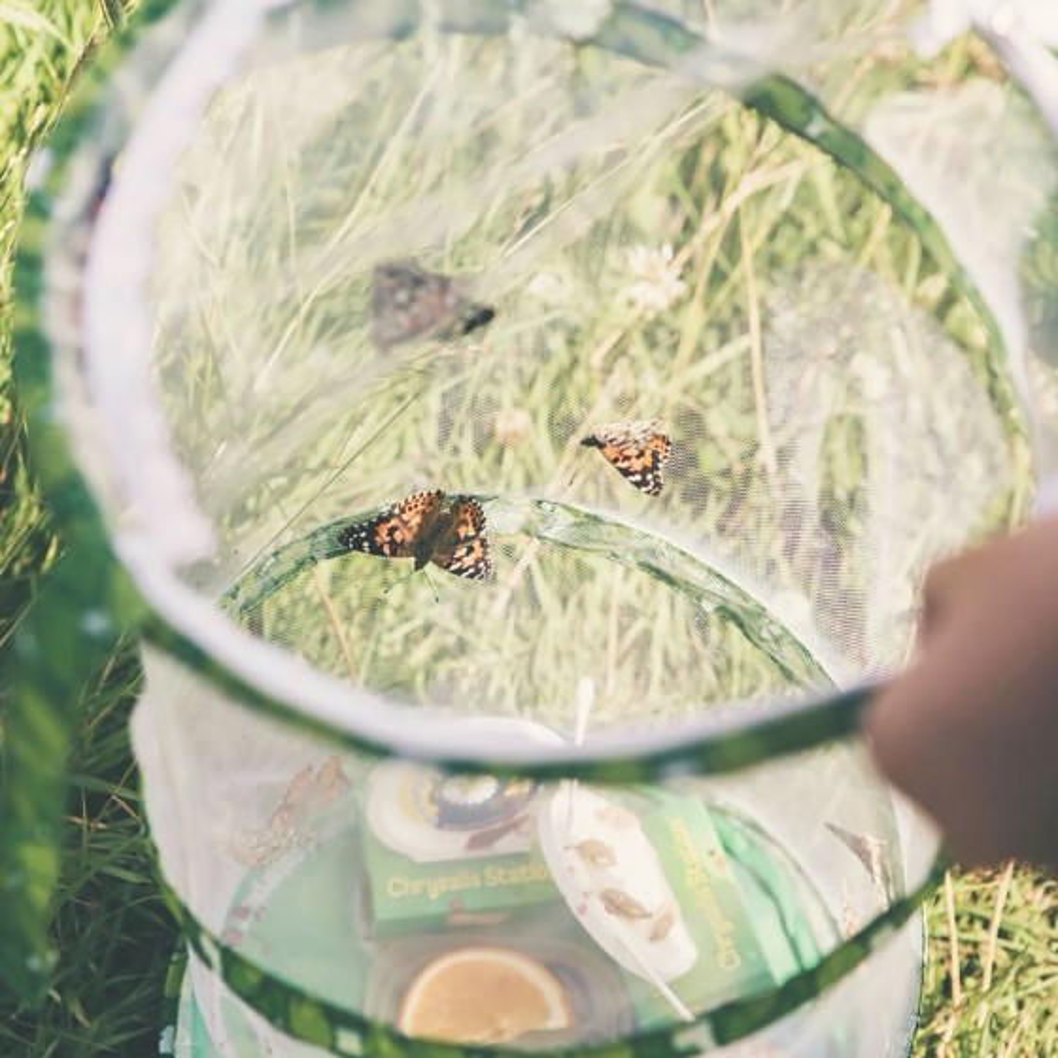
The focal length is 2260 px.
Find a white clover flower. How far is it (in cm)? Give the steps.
Location: (654, 280)
Edges: (648, 248), (656, 314)
Span in the image = √((656 - 648)² + (314 - 248)²) = 66 px
True span ≈ 2.7 cm
Distance = focal length × true span / span in the image = 2260 × 2.7 / 66 = 92.5 cm
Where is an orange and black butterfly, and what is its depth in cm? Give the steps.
Location: (427, 535)
Edges: (342, 529), (488, 541)
Span in the image = √((488 - 342)² + (541 - 529)²) = 146 px
True span ≈ 5.8 cm
Distance = focal length × true span / span in the image = 2260 × 5.8 / 146 = 89.8 cm
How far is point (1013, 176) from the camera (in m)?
0.73
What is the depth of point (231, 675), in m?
0.58
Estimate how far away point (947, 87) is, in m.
0.78
